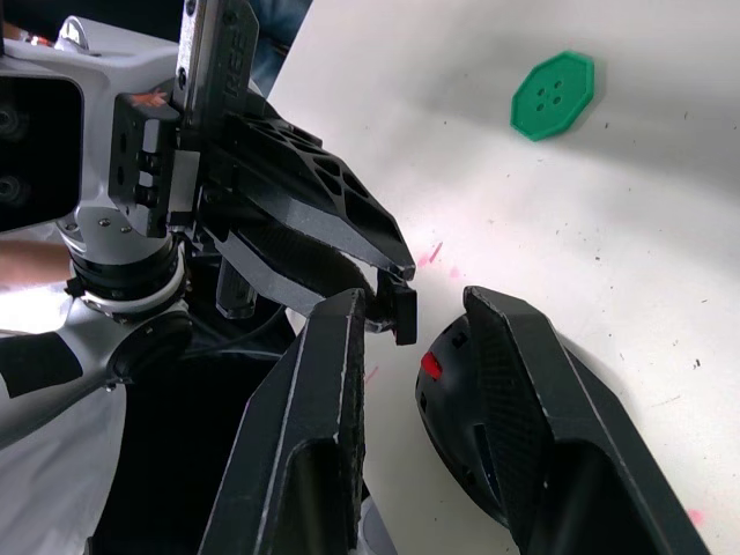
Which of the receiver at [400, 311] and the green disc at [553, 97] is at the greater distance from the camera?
green disc
